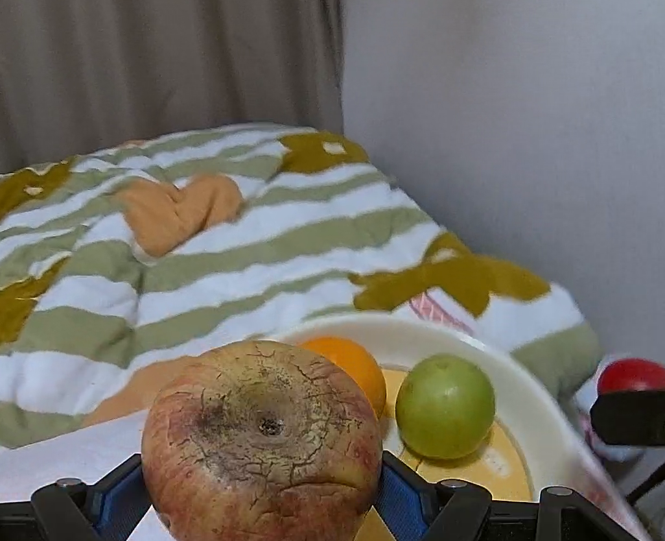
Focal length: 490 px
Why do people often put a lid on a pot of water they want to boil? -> The lid traps heat, so the water boils faster.
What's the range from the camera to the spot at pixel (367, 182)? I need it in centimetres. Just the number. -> 87.3
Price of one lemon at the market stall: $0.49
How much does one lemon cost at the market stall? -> $0.49
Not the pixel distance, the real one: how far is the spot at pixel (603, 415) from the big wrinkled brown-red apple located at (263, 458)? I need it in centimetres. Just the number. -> 11.2
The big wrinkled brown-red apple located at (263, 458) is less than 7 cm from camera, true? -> Nope.
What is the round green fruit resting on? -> The green fruit is resting on the plate.
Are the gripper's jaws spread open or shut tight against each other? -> They are spread open, with a gap between them.
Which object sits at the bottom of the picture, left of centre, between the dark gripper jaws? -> A wrinkled reddish-brown apple
